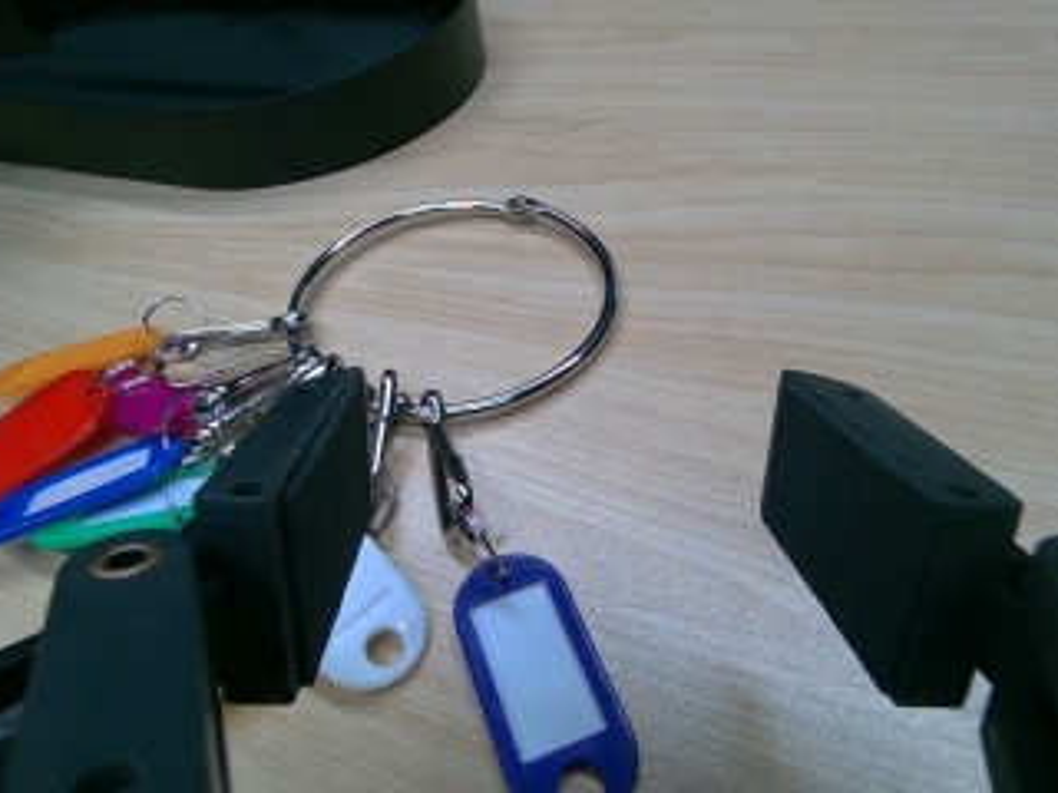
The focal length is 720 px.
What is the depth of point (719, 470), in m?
0.147
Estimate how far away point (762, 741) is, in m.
0.113
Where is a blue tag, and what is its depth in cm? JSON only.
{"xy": [553, 712], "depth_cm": 11.7}
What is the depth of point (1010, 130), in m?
0.212
